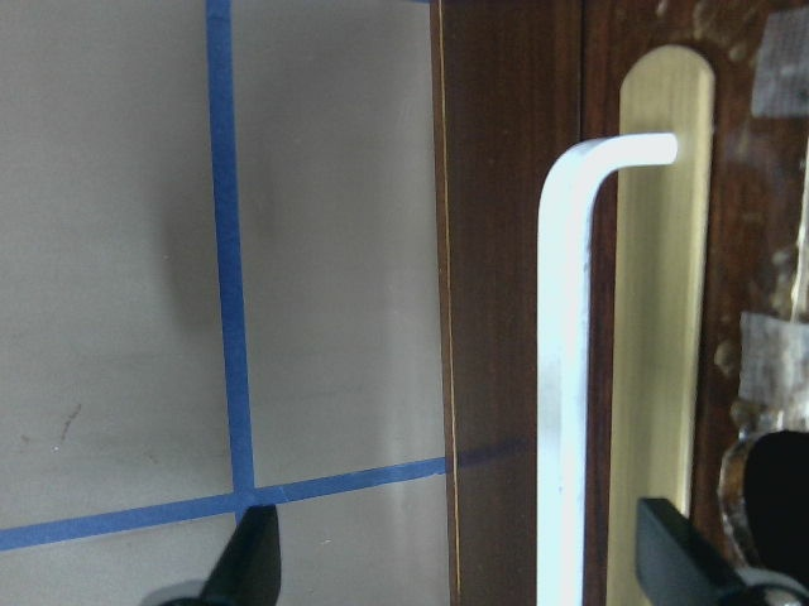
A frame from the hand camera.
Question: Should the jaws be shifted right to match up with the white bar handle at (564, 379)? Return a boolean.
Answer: true

